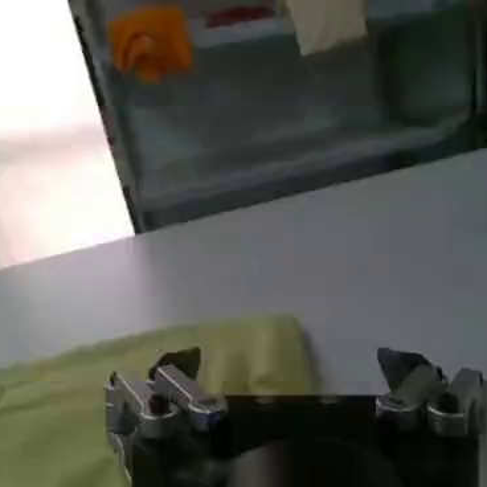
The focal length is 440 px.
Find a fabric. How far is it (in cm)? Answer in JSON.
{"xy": [148, 32], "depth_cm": 100.7}
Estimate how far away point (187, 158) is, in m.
1.483
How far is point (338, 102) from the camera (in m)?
1.550
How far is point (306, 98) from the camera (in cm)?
151.8
